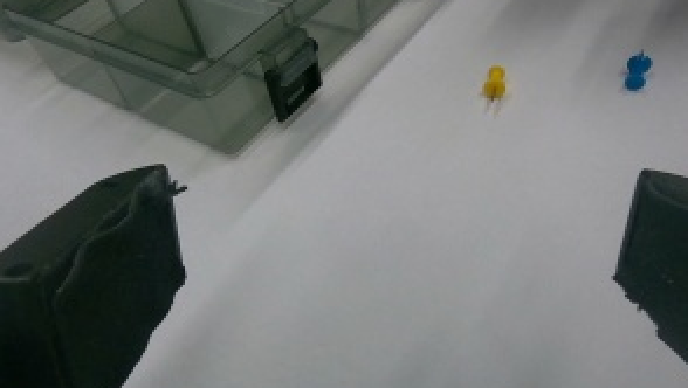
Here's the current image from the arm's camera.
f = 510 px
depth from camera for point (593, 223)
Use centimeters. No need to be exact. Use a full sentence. The range from the camera to point (593, 223) is 17 centimeters.
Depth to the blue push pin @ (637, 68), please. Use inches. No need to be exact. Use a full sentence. The distance between the lens and the blue push pin @ (637, 68) is 8 inches.
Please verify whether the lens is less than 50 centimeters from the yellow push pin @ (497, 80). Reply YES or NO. YES
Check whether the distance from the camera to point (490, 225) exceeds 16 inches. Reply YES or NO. NO
